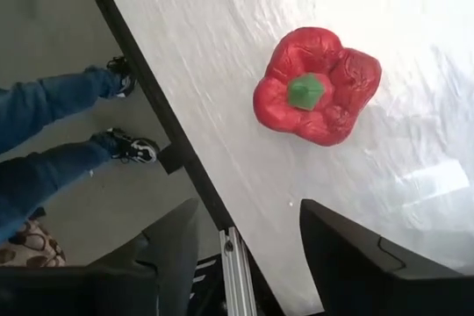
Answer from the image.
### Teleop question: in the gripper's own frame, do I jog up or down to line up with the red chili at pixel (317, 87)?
up

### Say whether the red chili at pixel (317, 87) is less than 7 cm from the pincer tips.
no

